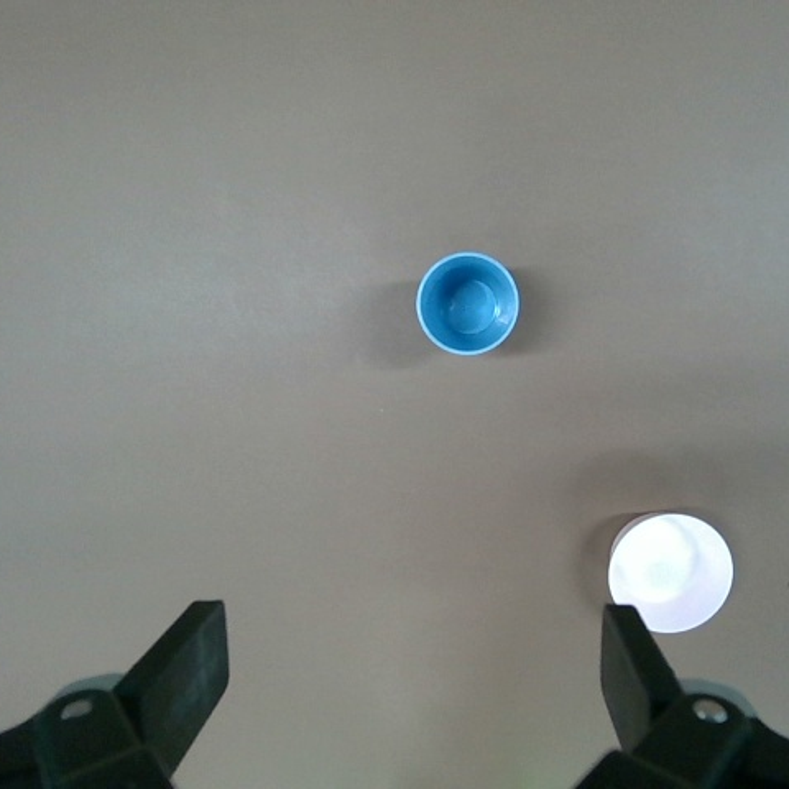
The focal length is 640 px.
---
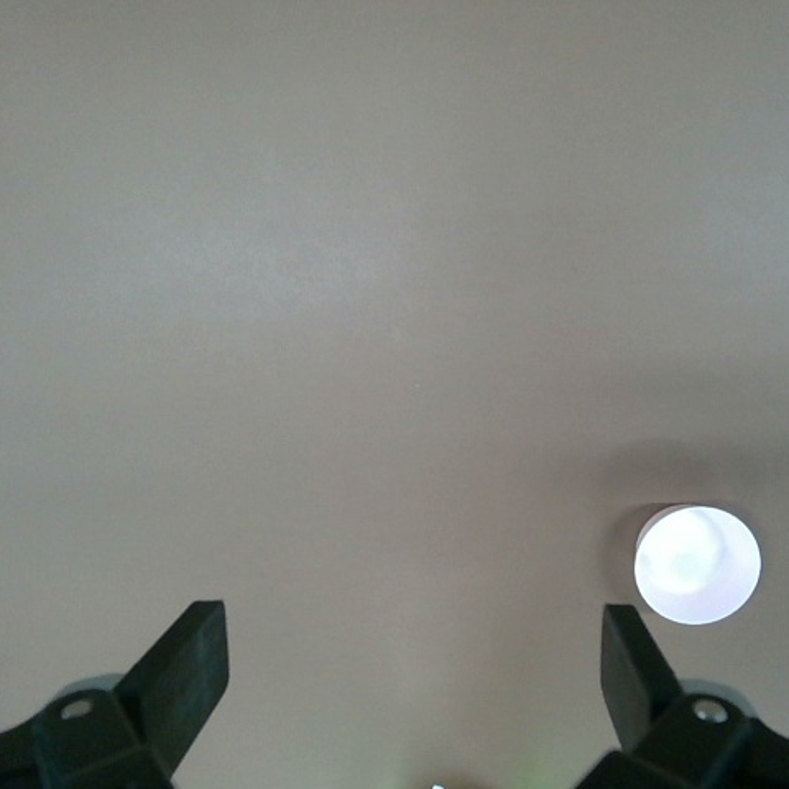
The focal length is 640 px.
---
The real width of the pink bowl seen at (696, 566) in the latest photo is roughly 11.8 cm.
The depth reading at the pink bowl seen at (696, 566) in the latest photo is 63.9 cm.
